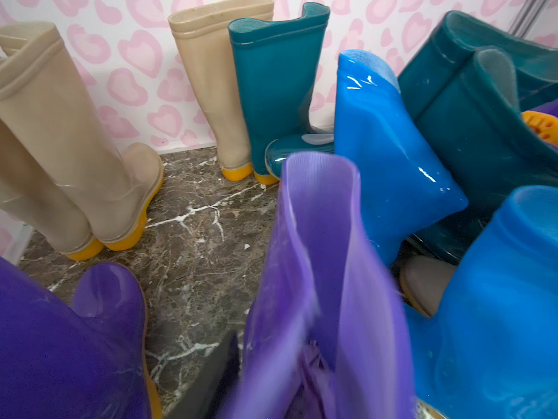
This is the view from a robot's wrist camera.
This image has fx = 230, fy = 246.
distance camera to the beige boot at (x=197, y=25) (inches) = 12.0
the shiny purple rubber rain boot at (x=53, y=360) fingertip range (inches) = 7.3
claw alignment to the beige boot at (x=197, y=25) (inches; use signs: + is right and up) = -4.7, 5.9
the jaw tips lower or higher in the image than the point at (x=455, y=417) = higher
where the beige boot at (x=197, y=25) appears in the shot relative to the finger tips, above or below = above
